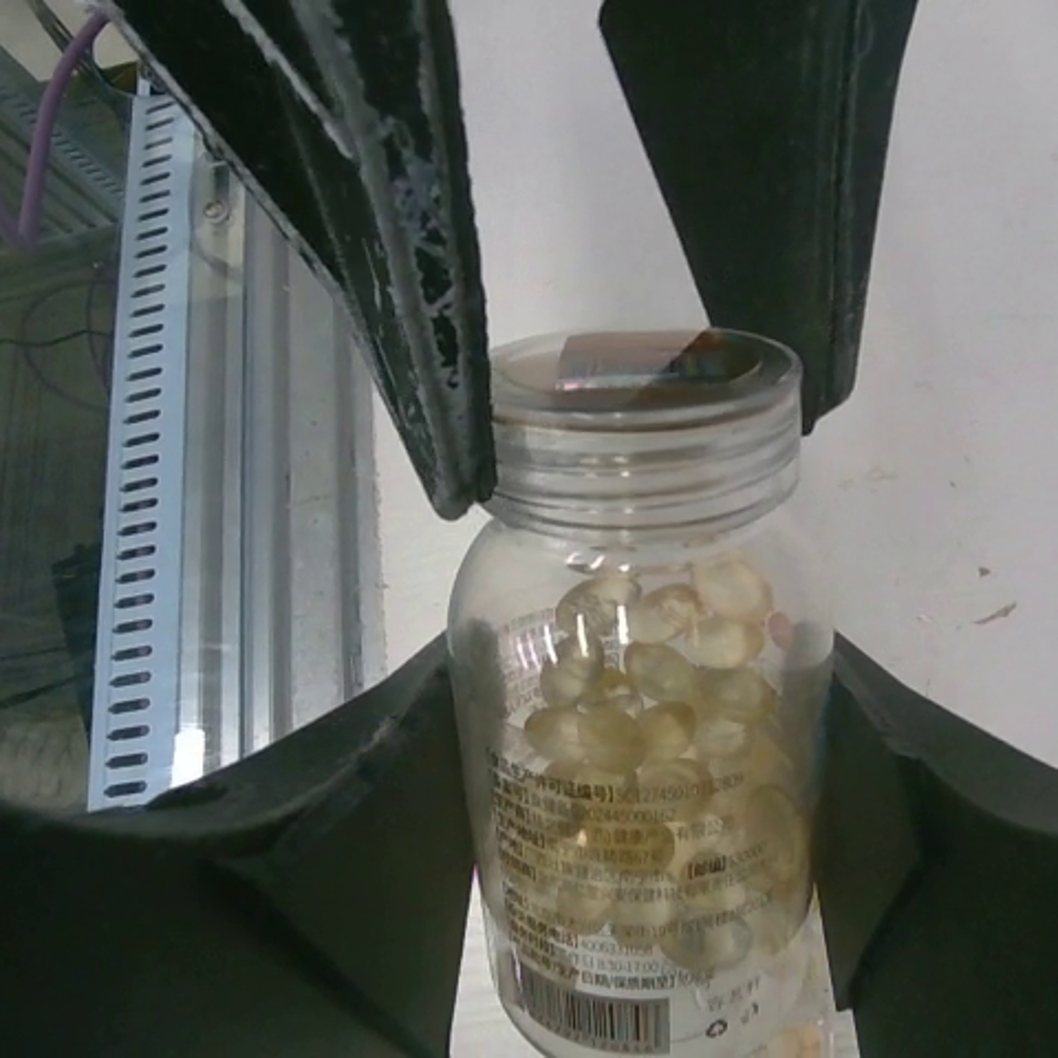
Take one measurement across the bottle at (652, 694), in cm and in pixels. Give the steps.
Actual span ≈ 4.7 cm
Endpoints: (457, 701), (827, 689)
Span in pixels = √((827 − 457)² + (701 − 689)²) = 370 px
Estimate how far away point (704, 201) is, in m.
0.108
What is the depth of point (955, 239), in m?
0.356
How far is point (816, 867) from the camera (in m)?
0.123
